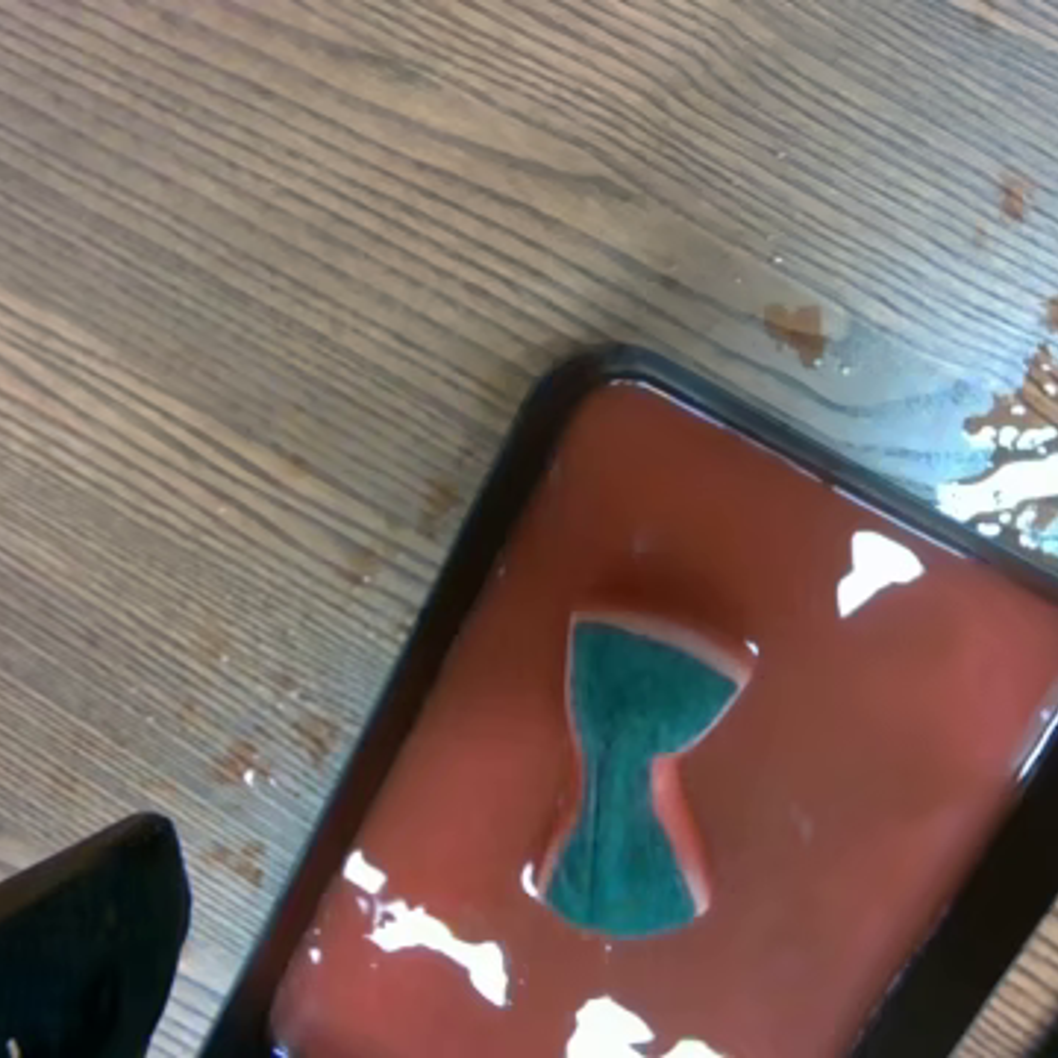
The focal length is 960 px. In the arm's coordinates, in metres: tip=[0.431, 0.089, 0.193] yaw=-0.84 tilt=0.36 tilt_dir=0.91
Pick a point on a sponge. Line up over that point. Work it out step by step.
Sponge: at (656, 677)
Spot straight below the gripper: (690, 576)
Offset right in the image ≈ -0.008 m
Offset up in the image ≈ -0.024 m
Image right, in the arm's axes = (cos(yaw), sin(yaw)) = (cos(-0.84), sin(-0.84)) = (0.667, -0.745)
Image up, in the arm's axes = (-sin(yaw), cos(yaw)) = (0.745, 0.667)
Move = offset right · image right + offset up · image up = -0.008 · (0.667, -0.745) + (-0.024) · (0.745, 0.667) = (-0.023, -0.010) m
Target = tip + move = (0.431, 0.089) + (-0.023, -0.010) = (0.408, 0.079) m
Length of the move = √((-0.023)² + (-0.010)²) = 0.025 m
Lined up already (within 0.02 m)? 0.025 ≥ 0.02, so no
